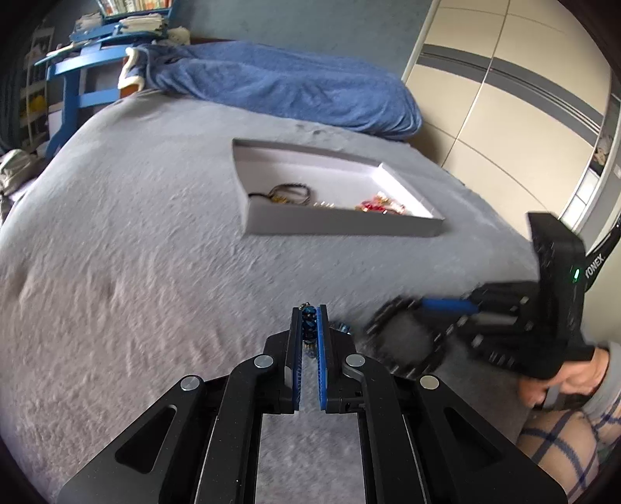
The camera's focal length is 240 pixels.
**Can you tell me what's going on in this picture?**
A gripper reaches over a grey-covered bed with a shallow box of jewelry on it, while a person's hand on the right holds a second black gripper near a dark beaded loop.

**what's the gap in depth from the spot at (429, 316) to the spot at (503, 209)**
87.1 cm.

**How far off is the shallow grey box located at (342, 227) from whoever took this picture?**
25.7 cm.

**How far from the camera would you say the spot at (304, 430) is?**
11.0 cm.

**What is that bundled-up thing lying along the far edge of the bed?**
A blue blanket

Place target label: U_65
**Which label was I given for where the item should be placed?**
The place target label is U_65.

